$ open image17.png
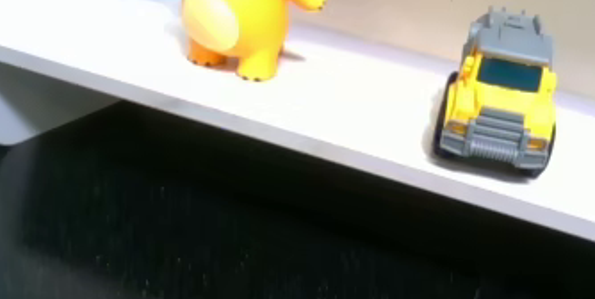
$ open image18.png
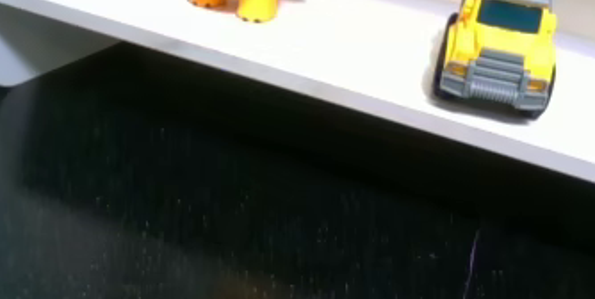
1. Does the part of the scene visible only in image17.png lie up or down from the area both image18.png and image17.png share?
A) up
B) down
A
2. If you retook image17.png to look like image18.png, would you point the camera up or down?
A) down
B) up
A
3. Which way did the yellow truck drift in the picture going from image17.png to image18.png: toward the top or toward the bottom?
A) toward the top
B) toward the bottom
A
